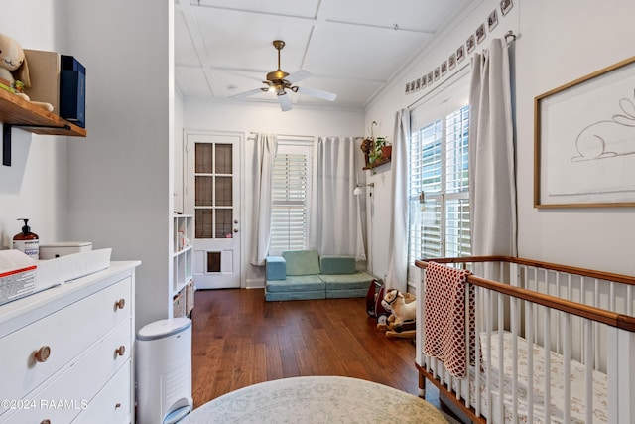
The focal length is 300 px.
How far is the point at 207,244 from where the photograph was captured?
4.44 metres

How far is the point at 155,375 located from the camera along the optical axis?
156 cm

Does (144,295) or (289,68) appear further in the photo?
(289,68)

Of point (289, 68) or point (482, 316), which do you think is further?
point (289, 68)

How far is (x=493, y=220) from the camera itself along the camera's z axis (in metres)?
2.03

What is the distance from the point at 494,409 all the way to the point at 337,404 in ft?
2.81

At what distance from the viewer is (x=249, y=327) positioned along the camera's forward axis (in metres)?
3.02

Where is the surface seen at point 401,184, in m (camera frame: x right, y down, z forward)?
(0.96, -0.32, 3.40)

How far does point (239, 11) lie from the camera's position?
2525 millimetres

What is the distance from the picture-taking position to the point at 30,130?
1363 millimetres

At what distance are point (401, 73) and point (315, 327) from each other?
10.1 ft

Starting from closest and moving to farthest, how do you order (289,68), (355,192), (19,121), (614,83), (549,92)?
(19,121) → (614,83) → (549,92) → (289,68) → (355,192)

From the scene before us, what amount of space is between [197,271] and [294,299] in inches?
61.4

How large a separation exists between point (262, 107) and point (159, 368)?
384 centimetres

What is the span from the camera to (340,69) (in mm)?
3553

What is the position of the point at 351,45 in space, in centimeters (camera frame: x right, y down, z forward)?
(35, -170, 304)

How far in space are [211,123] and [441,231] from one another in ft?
11.6

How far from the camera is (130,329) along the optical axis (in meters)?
1.52

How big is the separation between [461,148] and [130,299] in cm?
262

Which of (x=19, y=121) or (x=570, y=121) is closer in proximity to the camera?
(x=19, y=121)

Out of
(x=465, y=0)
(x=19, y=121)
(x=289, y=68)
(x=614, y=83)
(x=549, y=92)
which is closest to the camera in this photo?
(x=19, y=121)

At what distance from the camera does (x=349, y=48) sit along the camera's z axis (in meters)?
3.10

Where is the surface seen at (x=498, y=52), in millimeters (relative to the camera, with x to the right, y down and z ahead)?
(1239, -1093, 2037)
